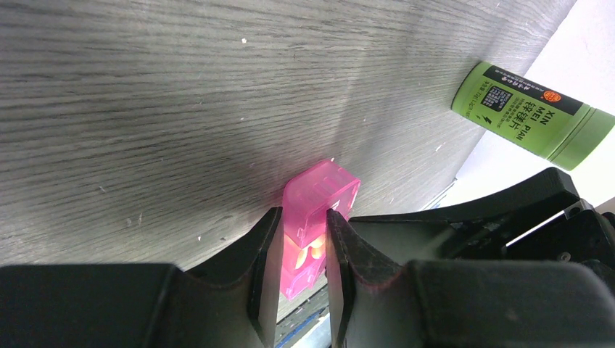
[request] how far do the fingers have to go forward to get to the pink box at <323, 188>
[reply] About 0.6cm.
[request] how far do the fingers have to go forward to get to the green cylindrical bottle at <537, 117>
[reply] About 10.5cm.
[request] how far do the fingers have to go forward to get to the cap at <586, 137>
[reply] About 8.1cm.
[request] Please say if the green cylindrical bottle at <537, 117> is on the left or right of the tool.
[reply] Right.
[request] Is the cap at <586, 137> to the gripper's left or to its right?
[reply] Right.
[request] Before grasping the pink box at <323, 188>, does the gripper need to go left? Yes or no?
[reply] No.
